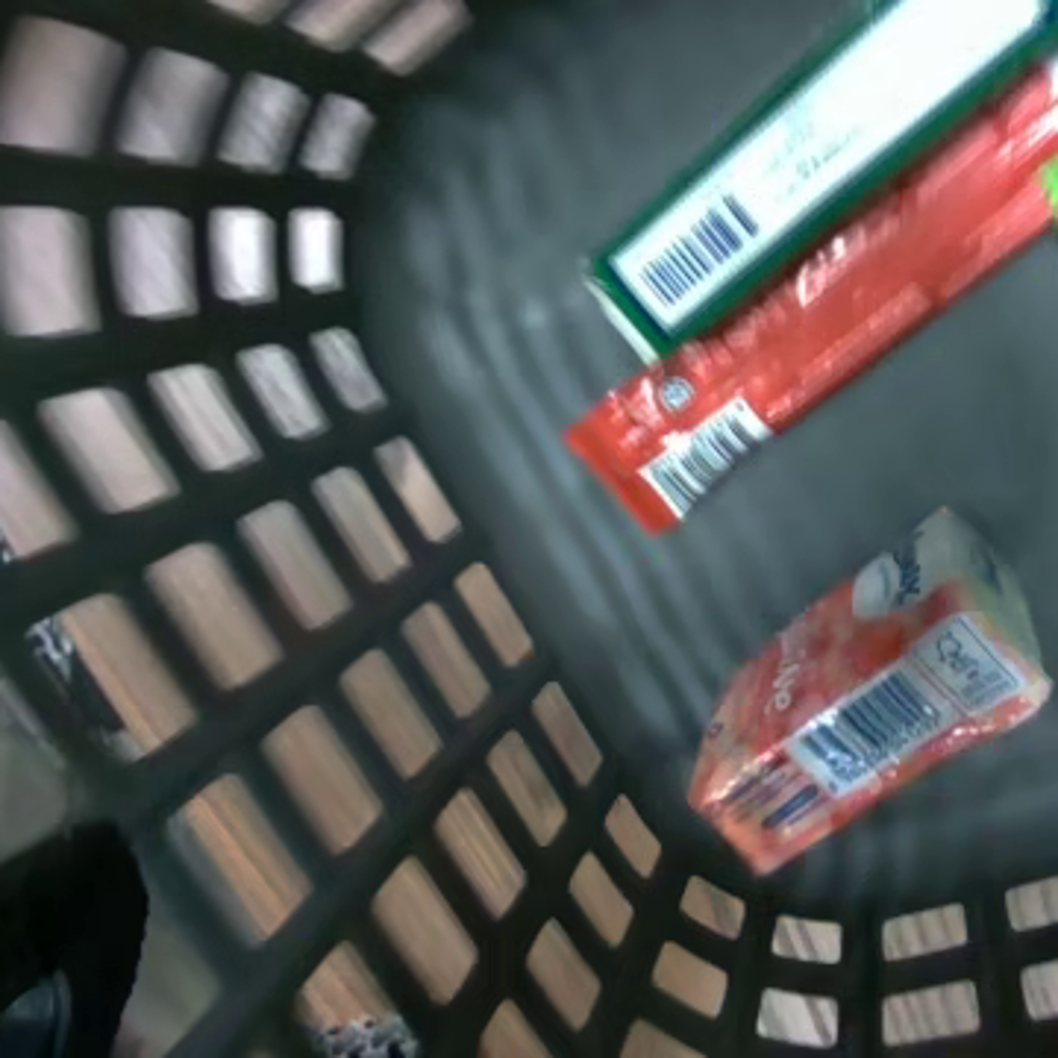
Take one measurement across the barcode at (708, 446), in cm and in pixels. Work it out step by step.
Actual span ≈ 2.9 cm
Edges: (662, 491), (749, 408)
Span in pixels = √((749 − 662)² + (491 − 408)²) = 120 px
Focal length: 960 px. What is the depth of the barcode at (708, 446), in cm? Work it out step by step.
Depth = focal length × actual span ÷ span in pixels = 960 × 2.9 ÷ 120 = 23.2 cm
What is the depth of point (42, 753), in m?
0.134
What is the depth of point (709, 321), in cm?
20.4
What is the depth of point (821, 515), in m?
0.228
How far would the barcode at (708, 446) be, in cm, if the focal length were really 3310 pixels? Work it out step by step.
Depth = focal length × actual span ÷ span in pixels = 3310 × 2.9 ÷ 120 = 80.0 cm
